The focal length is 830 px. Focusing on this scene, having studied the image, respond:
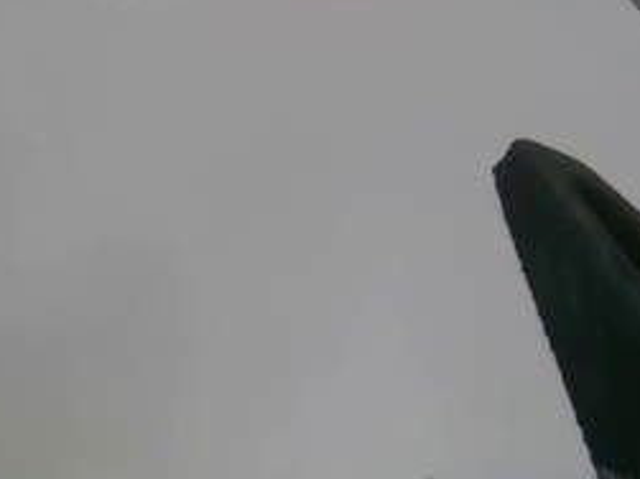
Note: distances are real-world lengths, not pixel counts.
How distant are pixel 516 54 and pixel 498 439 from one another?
0.23m

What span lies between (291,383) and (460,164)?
144 mm

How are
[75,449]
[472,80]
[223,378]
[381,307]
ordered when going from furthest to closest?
1. [472,80]
2. [381,307]
3. [223,378]
4. [75,449]

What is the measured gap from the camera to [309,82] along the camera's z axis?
0.40m

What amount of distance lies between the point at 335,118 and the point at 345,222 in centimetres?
6.9

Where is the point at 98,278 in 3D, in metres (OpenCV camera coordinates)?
(-0.079, 0.015, 0.290)

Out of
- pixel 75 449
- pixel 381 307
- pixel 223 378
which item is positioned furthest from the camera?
pixel 381 307

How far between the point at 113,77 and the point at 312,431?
0.20m

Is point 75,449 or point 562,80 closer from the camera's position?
point 75,449

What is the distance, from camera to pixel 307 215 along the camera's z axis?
33.6cm

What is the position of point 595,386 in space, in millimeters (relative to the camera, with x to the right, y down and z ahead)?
(31, 17, 108)

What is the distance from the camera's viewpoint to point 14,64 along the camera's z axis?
373 millimetres

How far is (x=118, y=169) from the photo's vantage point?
334 millimetres

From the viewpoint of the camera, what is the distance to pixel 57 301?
280mm

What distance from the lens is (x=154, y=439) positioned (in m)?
0.25

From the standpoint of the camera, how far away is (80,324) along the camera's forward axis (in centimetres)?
27.5

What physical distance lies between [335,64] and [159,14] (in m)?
0.10

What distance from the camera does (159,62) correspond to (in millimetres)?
393

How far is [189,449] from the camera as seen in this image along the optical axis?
25.2 centimetres

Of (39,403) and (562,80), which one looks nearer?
(39,403)

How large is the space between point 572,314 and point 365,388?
0.17 meters

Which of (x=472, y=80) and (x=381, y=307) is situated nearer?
(x=381, y=307)

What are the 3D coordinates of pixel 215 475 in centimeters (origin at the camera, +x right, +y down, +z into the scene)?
(-3.1, 7.0, 24.8)
